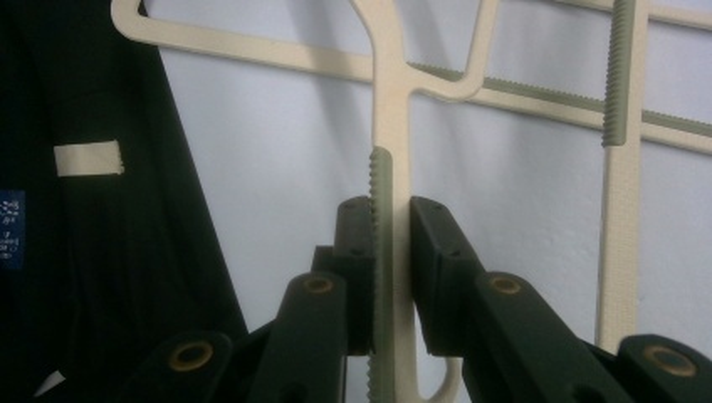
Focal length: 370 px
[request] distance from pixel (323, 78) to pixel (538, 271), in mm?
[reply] 133 mm
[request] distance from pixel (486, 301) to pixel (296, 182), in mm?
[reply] 121 mm
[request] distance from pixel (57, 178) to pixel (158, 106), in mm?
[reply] 81 mm
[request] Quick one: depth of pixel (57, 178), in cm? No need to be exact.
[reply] 24 cm
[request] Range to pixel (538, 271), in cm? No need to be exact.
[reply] 16 cm
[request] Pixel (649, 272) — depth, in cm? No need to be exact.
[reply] 16 cm
